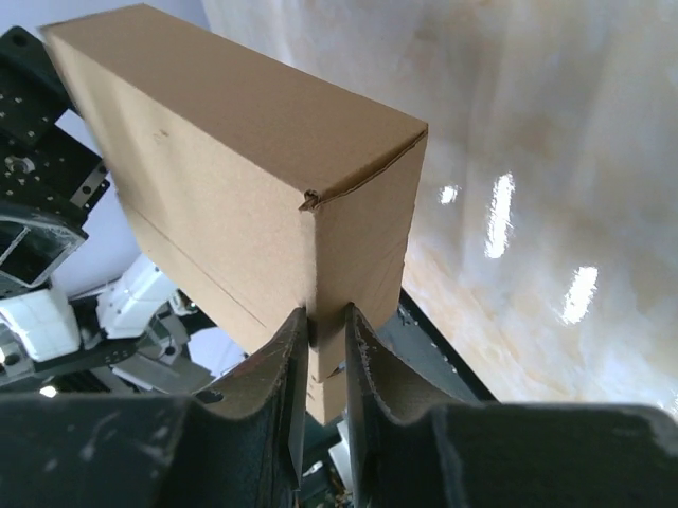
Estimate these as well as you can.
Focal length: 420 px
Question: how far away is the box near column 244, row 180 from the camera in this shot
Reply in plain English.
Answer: Seen from the camera, the box near column 244, row 180 lies at a depth of 0.124 meters.

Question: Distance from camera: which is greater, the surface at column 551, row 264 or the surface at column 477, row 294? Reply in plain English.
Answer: Between the surface at column 551, row 264 and the surface at column 477, row 294, the greater distance from the camera belongs to the surface at column 477, row 294.

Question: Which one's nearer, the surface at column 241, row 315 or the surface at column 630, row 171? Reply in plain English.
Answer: Comparing the surface at column 241, row 315 and the surface at column 630, row 171, the smaller distance from the camera belongs to the surface at column 630, row 171.

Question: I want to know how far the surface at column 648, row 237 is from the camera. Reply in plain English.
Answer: The surface at column 648, row 237 lies at roughly 0.108 meters from the camera.

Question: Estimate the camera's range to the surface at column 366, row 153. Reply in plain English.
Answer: The z-distance from the camera to the surface at column 366, row 153 is 0.114 meters.

